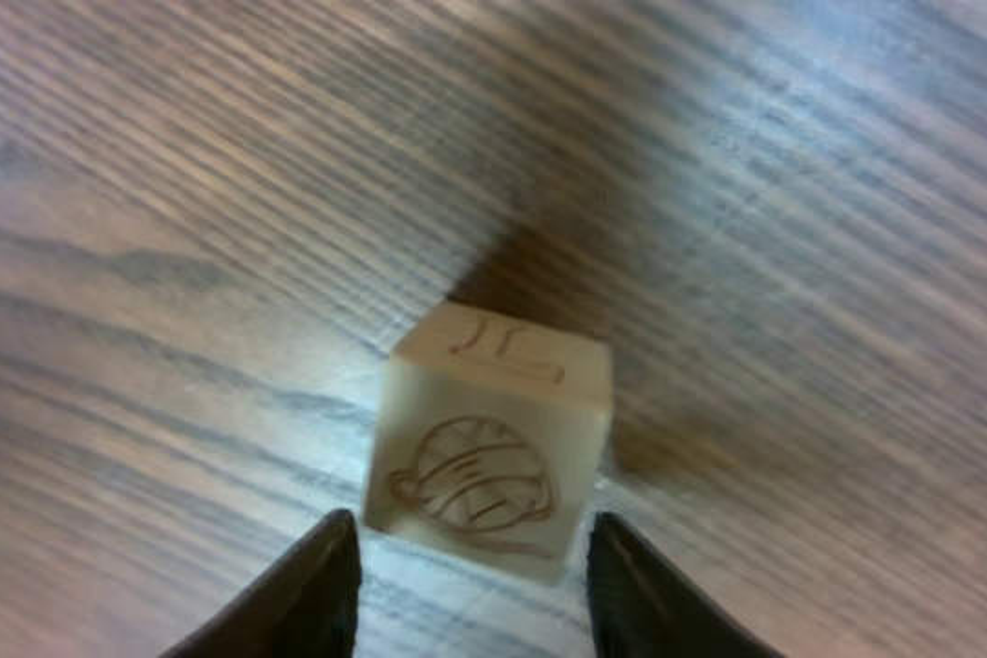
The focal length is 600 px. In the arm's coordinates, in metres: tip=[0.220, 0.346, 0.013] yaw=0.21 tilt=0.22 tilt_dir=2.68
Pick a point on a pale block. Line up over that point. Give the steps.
Pale block: pixel (496, 408)
Going straight down, the gripper lands at: (490, 475)
Error right in the picture ≈ 0.005 m
Error up in the picture ≈ 0.028 m
Picture right, in the arm's axes = (cos(yaw), sin(yaw)) = (cos(0.21), sin(0.21)) = (0.978, 0.208)
Picture up, in the arm's axes = (-sin(yaw), cos(yaw)) = (-0.208, 0.978)
Move = error right · picture right + error up · picture up = 0.005 · (0.978, 0.208) + 0.028 · (-0.208, 0.978) = (-0.001, 0.028) m
New position = tip + move = (0.220, 0.346) + (-0.001, 0.028) = (0.219, 0.374) m
Distance to move = √((-0.001)² + 0.028²) = 0.028 m
Lined up before the move (within 0.02 m)? 0.028 ≥ 0.02, so no
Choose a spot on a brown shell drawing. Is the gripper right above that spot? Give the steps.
Brown shell drawing: pixel (474, 483)
Going straight down, the gripper lands at: (490, 475)
Error right in the picture ≈ 0.001 m
Error up in the picture ≈ 0.016 m
Picture right, in the arm's axes = (cos(yaw), sin(yaw)) = (cos(0.21), sin(0.21)) = (0.978, 0.208)
Picture up, in the arm's axes = (-sin(yaw), cos(yaw)) = (-0.208, 0.978)
Move = error right · picture right + error up · picture up = 0.001 · (0.978, 0.208) + 0.016 · (-0.208, 0.978) = (-0.002, 0.016) m
New position = tip + move = (0.220, 0.346) + (-0.002, 0.016) = (0.218, 0.362) m
Distance to move = √((-0.002)² + 0.016²) = 0.016 m
Lined up (within 0.02 m)? 0.016 < 0.02, so yes
